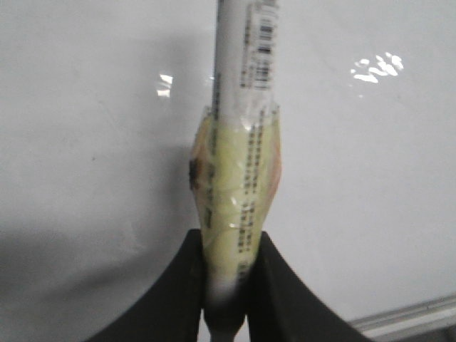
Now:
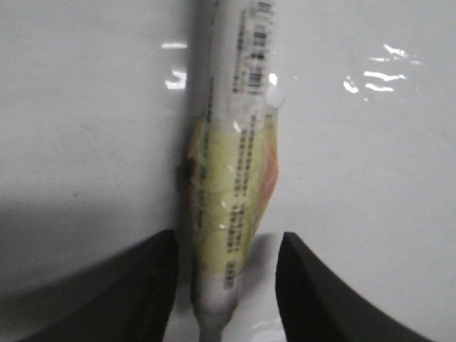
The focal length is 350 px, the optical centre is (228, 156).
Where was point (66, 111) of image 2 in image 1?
[84, 89]
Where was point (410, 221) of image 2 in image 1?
[378, 176]
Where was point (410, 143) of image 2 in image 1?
[370, 107]
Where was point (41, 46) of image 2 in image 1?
[62, 37]
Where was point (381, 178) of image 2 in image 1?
[348, 138]
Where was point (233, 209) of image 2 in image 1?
moved
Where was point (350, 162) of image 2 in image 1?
[320, 125]
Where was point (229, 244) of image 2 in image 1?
moved
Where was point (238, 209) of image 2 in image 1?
moved
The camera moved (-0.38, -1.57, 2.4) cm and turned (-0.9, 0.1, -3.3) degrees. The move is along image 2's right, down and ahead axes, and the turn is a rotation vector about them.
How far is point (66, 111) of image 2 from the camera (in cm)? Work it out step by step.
In image 1: (84, 89)
Lens distortion: small
Without the rotation = (84, 89) rotated by (0.9, -0.1, 3.3) degrees = (87, 75)
Shift in y = 75 - 111 = -36 px
Pixels from centre = 75 - 156 = -81 px
Depth = (focal length * move down - pixels from centre * move ahead) / shift = (350 * (-1.57) - (-81) * 2.4) / (-36) = (-549.5 - (-194.4)) / (-36) = -355.1 / (-36) = 9.9 cm
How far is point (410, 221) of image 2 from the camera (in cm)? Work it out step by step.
In image 1: (378, 176)
Lens distortion: small
Without the rotation = (378, 176) rotated by (0.9, -0.1, 3.3) degrees = (376, 179)
Shift in y = 179 - 221 = -42 px
Pixels from centre = 179 - 156 = 23 px
Depth = (focal length * move down - pixels from centre * move ahead) / shift = (350 * (-1.57) - 23 * 2.4) / (-42) = (-549.5 - 55.2) / (-42) = -604.7 / (-42) = 14.4 cm
